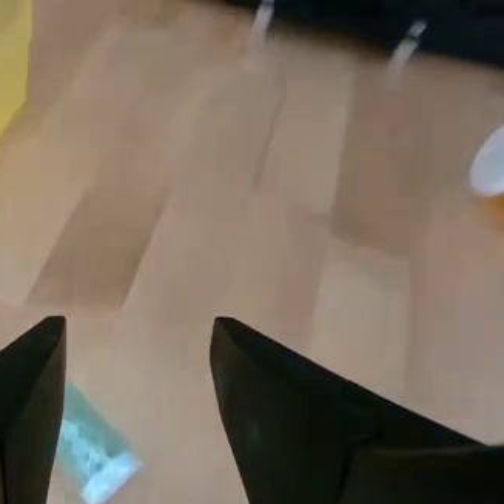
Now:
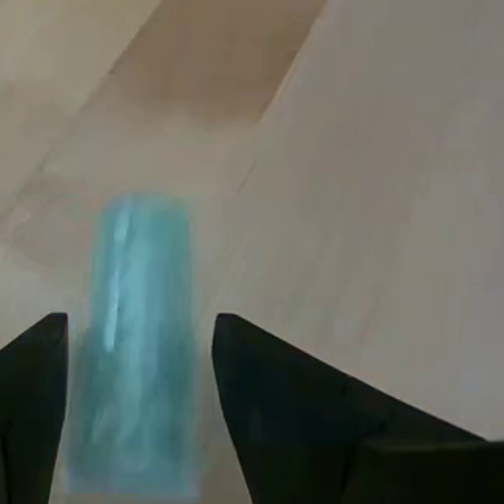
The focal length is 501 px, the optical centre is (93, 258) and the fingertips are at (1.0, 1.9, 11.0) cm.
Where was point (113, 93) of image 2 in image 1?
[42, 290]
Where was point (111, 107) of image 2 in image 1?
[42, 299]
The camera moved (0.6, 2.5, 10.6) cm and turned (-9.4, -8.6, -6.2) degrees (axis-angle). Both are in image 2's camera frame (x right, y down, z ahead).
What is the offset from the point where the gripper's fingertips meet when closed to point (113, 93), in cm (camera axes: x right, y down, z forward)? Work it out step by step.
Match in image 1: (42, 290)
Lens distortion: small
Without the rotation = (42, 290) rotated by (9.4, 8.6, 6.2) degrees = (119, 206)
Shift in y = 206 − 93 = 113 px
Pixels from centre = 206 − 258 = -52 px
Depth = (focal length × move down − pixels from centre × move ahead) ÷ shift = (501 × 2.5 − (-52) × 10.6) ÷ 113 = (1252.5 − (-551.2)) ÷ 113 = 1803.7 ÷ 113 = 16.0 cm
Right of the camera = (x − centre x) × depth ÷ focal length = (113 − 93) × 16.0 ÷ 501 = 0.6 cm
Down from the camera = (y − centre y) × depth ÷ focal length = (93 − 258) × 16.0 ÷ 501 = -5.3 cm
Offset = (right, down, depth) − fingertips = (0.6, -5.3, 16.0) − (1.0, 1.9, 11.0) = (-0.4, -7.2, 5.0) cm
Is that point where the fingertips would close? no
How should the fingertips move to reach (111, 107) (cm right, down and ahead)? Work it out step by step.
Match in image 1: (42, 299)
Lens distortion: small
Without the rotation = (42, 299) rotated by (9.4, 8.6, 6.2) degrees = (118, 215)
Shift in y = 215 − 107 = 108 px
Pixels from centre = 215 − 258 = -43 px
Depth = (focal length × move down − pixels from centre × move ahead) ÷ shift = (501 × 2.5 − (-43) × 10.6) ÷ 108 = (1252.5 − (-455.8)) ÷ 108 = 1708.3 ÷ 108 = 15.8 cm
Right of the camera = (x − centre x) × depth ÷ focal length = (111 − 93) × 15.8 ÷ 501 = 0.6 cm
Down from the camera = (y − centre y) × depth ÷ focal length = (107 − 258) × 15.8 ÷ 501 = -4.8 cm
Offset = (right, down, depth) − fingertips = (0.6, -4.8, 15.8) − (1.0, 1.9, 11.0) = (-0.4, -6.7, 4.8) cm
Is that point where the fingertips would close? no
